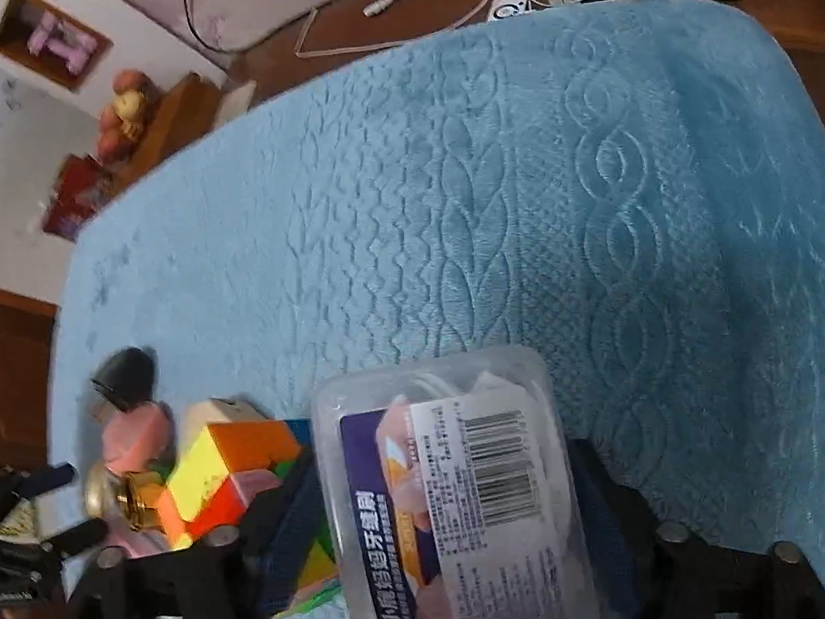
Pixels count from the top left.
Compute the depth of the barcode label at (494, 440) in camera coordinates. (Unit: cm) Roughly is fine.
9 centimeters.
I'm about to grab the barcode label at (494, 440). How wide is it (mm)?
13 millimeters.
